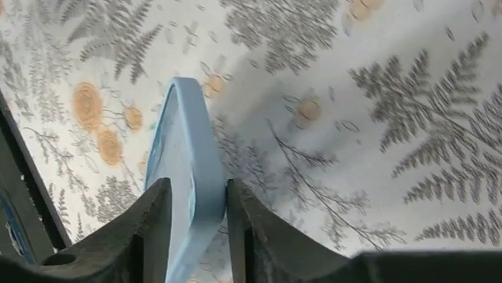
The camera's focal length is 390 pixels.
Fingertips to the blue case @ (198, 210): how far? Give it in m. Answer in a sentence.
The blue case @ (198, 210) sits 0.010 meters from the gripper's fingertips.

